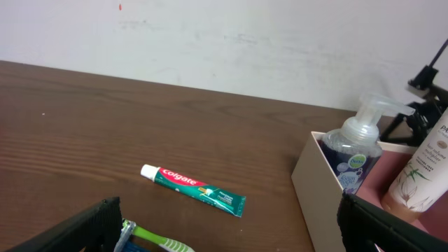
Q1. Hit the bottle at pixel [352, 150] from its left side, as seen in the image: would it move toward the picture's middle?
A1. no

Q2. An arrow in the image starts at the bottle at pixel [352, 150] and ends at the tube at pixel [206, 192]. Ignoring vertical movement, which way does it point, right or left?
A2. left

